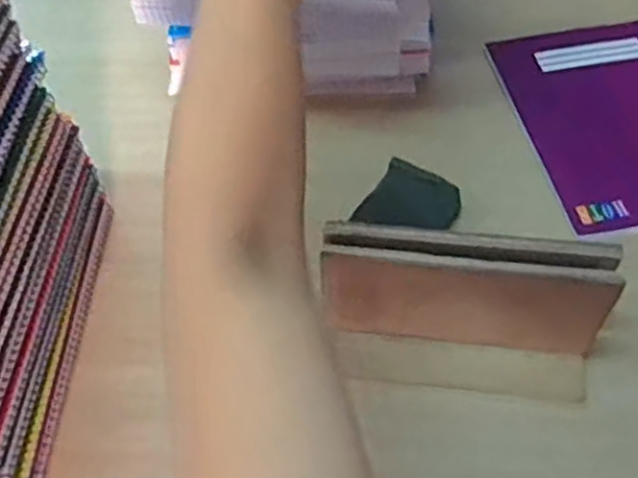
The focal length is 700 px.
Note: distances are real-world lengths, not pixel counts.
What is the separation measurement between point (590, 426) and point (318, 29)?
42.8 centimetres

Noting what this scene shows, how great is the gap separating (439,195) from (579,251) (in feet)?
0.55

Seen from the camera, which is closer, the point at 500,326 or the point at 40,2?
the point at 500,326

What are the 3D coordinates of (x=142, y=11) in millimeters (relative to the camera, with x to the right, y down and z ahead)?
(-157, -203, 628)

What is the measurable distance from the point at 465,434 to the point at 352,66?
373 mm

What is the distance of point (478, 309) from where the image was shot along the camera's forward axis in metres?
0.52

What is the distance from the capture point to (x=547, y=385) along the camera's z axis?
55.1 cm

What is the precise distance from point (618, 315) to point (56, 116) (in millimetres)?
472

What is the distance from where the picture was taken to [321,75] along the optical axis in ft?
2.43

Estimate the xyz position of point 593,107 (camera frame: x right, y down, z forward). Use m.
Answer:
(0.282, -0.135, 0.724)

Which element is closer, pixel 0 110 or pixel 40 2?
pixel 0 110

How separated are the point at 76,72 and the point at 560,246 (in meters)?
0.56

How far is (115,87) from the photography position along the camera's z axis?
30.17 inches

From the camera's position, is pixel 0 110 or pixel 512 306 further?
pixel 512 306

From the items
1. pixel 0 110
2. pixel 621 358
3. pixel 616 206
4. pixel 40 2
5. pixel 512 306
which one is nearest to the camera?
pixel 0 110

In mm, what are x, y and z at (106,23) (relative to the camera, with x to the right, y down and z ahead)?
(-251, -255, 831)

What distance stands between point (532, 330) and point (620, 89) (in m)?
0.34

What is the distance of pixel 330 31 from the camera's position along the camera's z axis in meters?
0.67

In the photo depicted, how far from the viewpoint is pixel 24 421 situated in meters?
0.49

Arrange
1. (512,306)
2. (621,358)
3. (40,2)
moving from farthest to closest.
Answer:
(40,2) > (621,358) > (512,306)

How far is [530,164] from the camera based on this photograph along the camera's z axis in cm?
68.1

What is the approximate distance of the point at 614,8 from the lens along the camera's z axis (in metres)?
0.86

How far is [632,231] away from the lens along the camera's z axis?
0.61 meters
